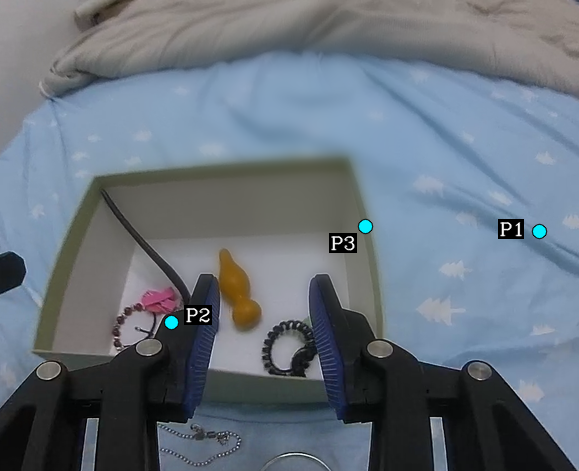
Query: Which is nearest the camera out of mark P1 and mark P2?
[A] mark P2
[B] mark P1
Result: [A] mark P2
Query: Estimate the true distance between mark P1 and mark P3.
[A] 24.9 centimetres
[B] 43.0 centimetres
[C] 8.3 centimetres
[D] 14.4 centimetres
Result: [A] 24.9 centimetres
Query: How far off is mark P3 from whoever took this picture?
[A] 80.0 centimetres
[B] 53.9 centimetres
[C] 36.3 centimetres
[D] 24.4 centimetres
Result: [D] 24.4 centimetres
